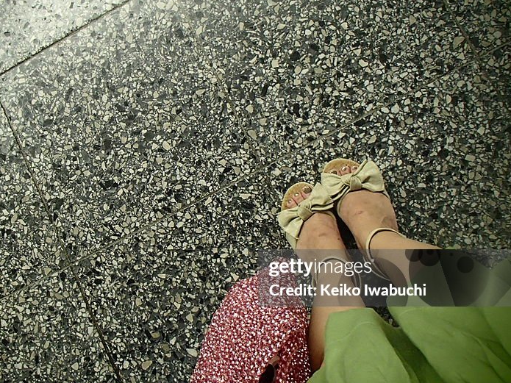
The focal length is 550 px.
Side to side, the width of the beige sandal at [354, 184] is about 8.2 centimetres.
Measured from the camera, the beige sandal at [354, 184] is 82.5 centimetres away.
